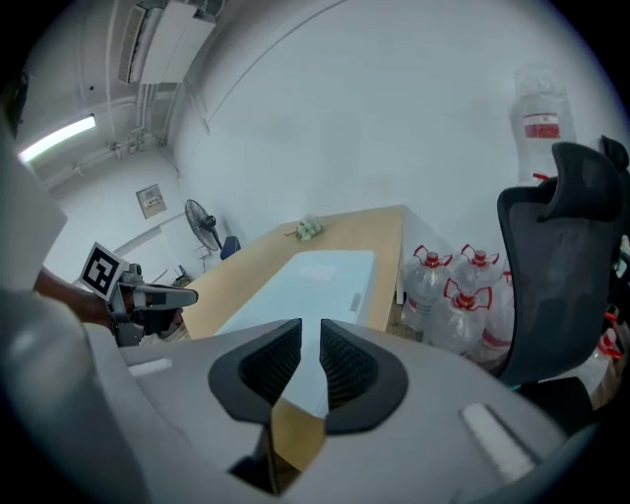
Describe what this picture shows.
A fisheye view from a gripper shows a room with a table holding a pale blue flat object, a fan, a dark mesh chair and large clear plastic bottles by a white wall.
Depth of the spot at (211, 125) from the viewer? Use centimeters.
114.0 cm.
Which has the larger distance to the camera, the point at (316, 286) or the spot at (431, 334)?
The spot at (431, 334).
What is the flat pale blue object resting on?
The flat pale blue object is on the wooden-coloured table.
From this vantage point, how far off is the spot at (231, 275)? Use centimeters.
64.1 cm.
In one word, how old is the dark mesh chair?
Unknown
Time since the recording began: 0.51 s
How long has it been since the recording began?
0.51 s
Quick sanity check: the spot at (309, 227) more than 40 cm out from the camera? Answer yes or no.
Yes.
